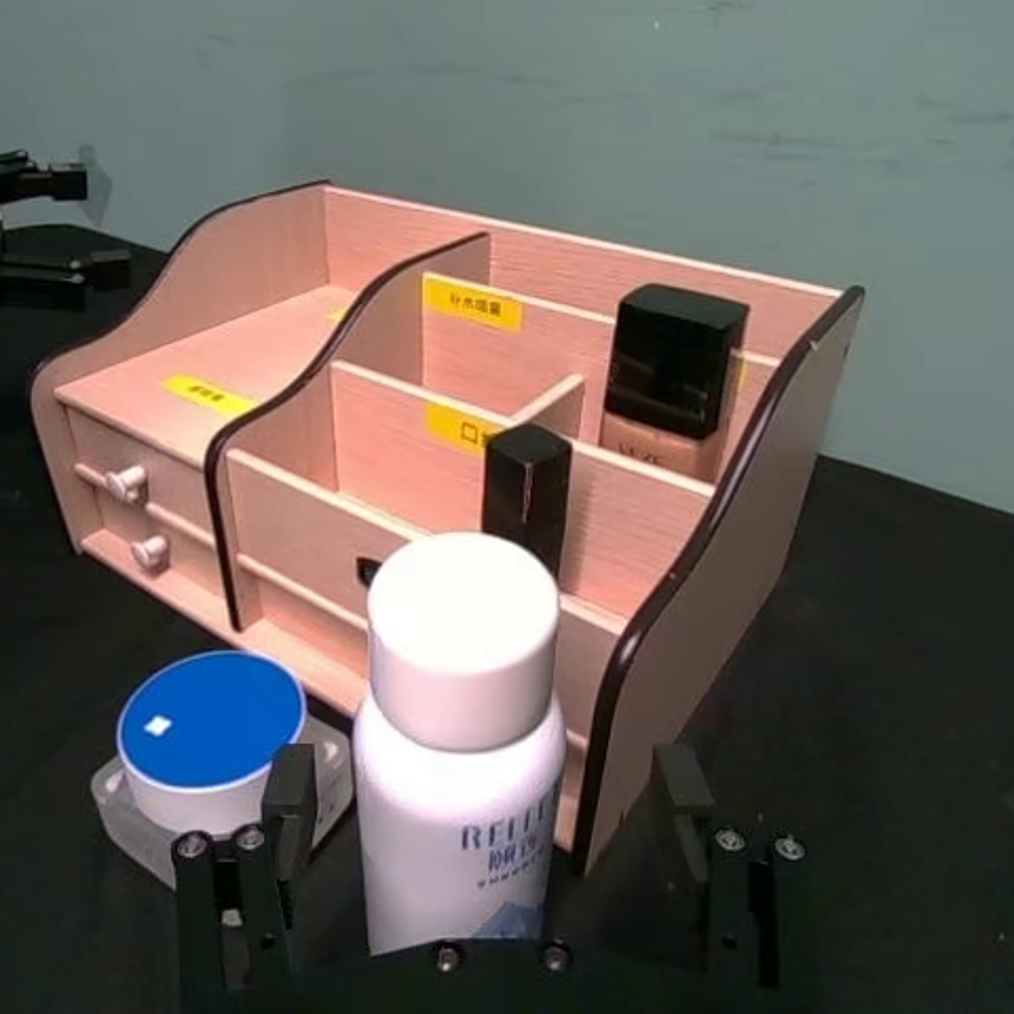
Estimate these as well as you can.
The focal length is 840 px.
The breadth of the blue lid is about 2.0 inches.
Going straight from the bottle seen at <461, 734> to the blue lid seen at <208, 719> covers 4.7 inches.
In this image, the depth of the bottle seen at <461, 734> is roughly 5.8 inches.
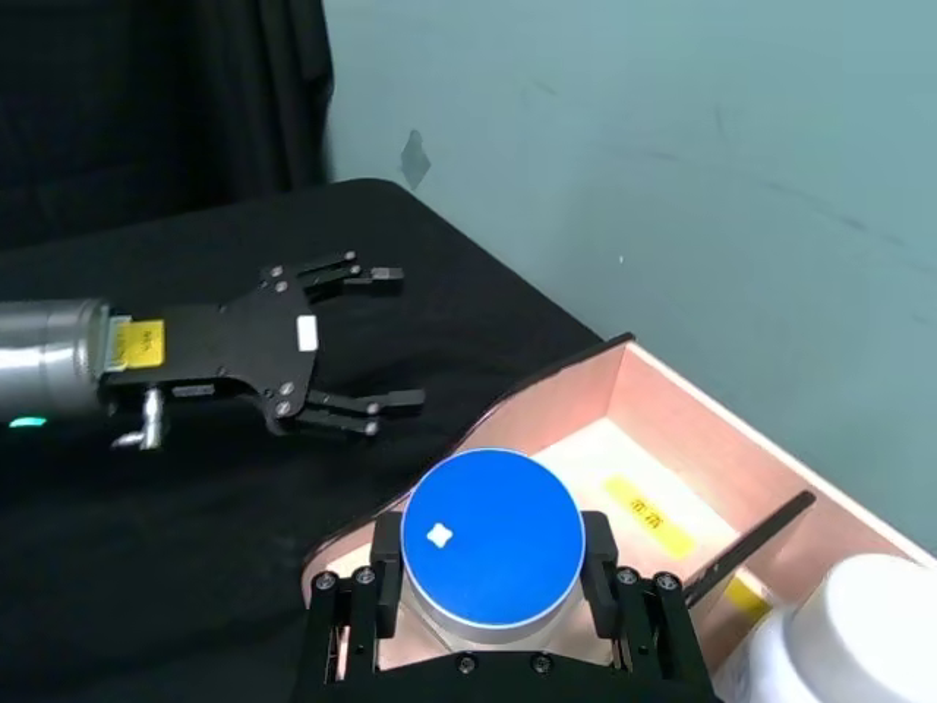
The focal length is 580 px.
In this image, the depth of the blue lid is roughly 5.7 inches.
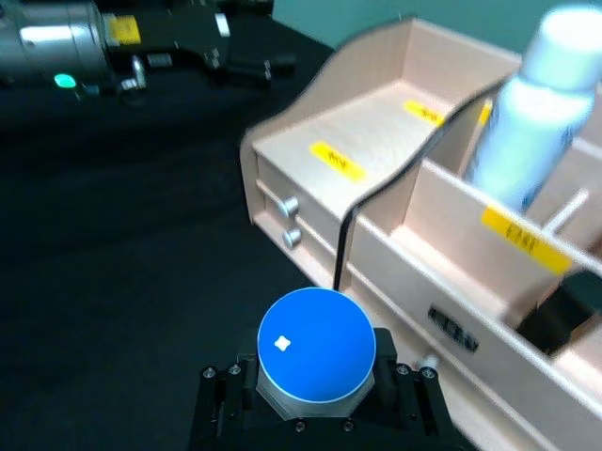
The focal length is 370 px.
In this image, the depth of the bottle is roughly 6.9 inches.
